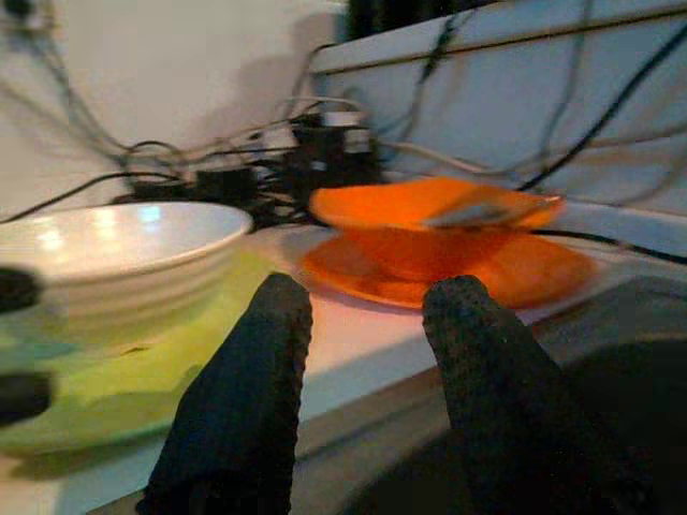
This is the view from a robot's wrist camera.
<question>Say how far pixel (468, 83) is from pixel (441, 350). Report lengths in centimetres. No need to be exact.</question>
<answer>roughly 50 cm</answer>
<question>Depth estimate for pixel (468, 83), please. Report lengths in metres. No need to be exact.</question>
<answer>roughly 0.52 m</answer>
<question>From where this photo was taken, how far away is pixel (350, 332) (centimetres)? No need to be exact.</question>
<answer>roughly 28 cm</answer>
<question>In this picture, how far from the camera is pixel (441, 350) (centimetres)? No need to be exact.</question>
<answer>roughly 10 cm</answer>
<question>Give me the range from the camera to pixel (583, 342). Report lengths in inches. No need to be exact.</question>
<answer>roughly 10 in</answer>
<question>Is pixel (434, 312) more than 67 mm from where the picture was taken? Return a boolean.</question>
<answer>true</answer>
